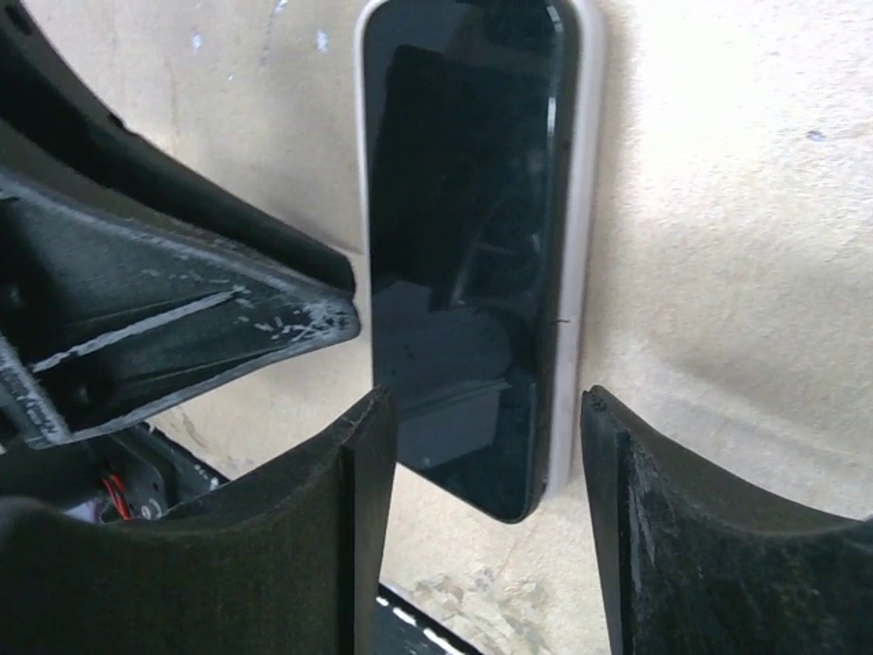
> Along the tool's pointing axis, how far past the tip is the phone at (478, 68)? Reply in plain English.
61 mm in the pointing direction.
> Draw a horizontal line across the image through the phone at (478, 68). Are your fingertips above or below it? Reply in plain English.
In the image, the fingertips are below the phone at (478, 68).
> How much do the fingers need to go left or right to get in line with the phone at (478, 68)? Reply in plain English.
3 mm left, more or less.
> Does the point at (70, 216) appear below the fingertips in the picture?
No.
